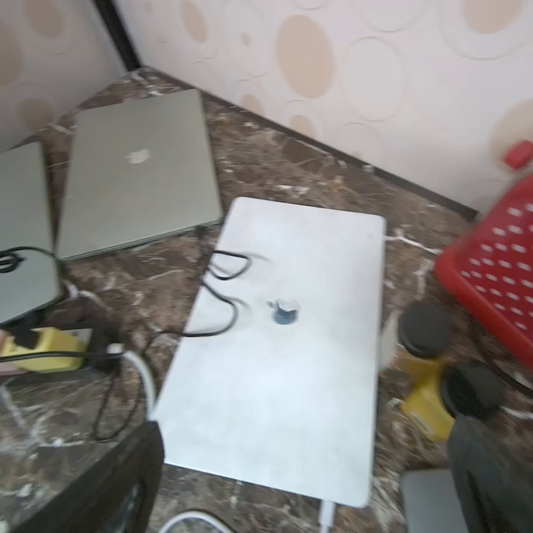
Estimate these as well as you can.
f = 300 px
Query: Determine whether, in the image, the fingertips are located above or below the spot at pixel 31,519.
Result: above
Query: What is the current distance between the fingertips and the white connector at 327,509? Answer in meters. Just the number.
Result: 0.224
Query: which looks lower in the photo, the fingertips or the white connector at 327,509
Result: the white connector at 327,509
